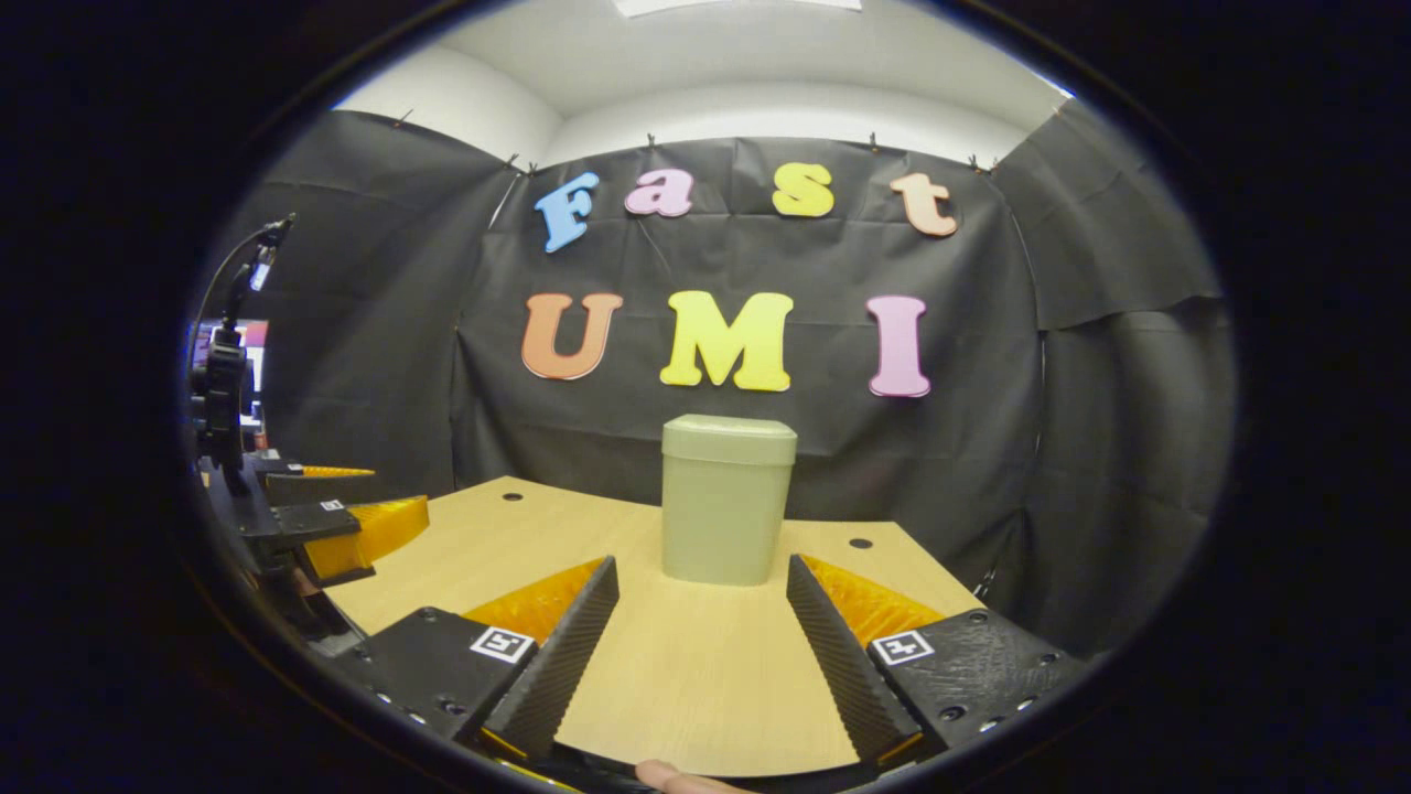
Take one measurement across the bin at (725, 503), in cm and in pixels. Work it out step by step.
True span ≈ 18.9 cm
Edges: (662, 496), (785, 505)
Span in pixels = sqrt((785 - 662)^2 + (505 - 496)^2) = 123 px
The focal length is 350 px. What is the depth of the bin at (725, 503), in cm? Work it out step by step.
Distance from the camera = focal length * true span / span in pixels = 350 * 18.9 / 123 = 53.8 cm
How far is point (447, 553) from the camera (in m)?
0.464
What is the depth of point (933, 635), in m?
0.061
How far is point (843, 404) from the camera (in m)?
0.863
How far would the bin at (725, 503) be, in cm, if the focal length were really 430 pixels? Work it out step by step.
Distance from the camera = focal length * true span / span in pixels = 430 * 18.9 / 123 = 66.1 cm
